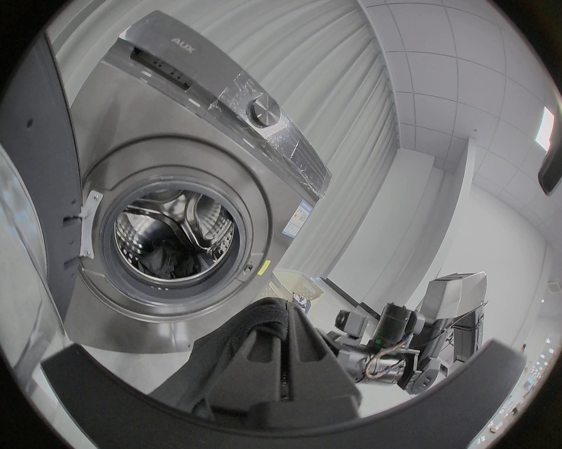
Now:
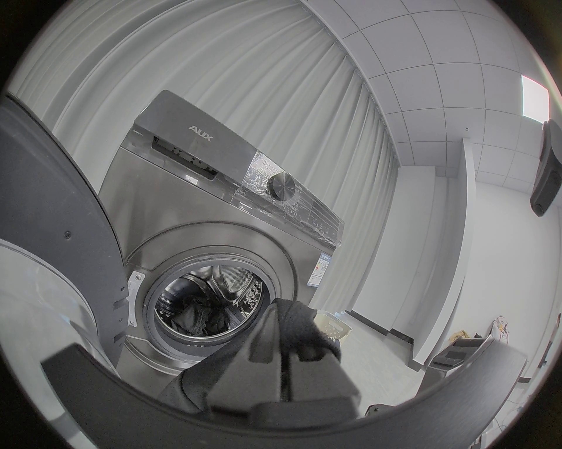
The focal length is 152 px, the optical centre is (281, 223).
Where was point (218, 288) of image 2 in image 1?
[192, 234]
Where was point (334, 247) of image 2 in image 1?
[316, 198]
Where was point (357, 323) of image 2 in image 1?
[330, 291]
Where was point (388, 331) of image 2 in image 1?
[358, 303]
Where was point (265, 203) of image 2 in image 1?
[244, 124]
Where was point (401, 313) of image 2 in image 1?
[373, 289]
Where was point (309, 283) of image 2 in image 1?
[285, 231]
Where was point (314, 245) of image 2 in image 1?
[295, 189]
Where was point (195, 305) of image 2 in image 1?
[164, 246]
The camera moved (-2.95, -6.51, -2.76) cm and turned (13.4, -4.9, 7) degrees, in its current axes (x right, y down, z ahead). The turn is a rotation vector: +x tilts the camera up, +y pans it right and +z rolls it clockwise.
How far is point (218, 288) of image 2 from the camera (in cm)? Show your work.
Match in image 1: (192, 234)
Lens distortion: too large to triangulate
Depth ≈ 58.1 cm
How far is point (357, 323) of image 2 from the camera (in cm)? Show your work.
Match in image 1: (330, 291)
Lens distortion: too large to triangulate
Depth ≈ 183.0 cm
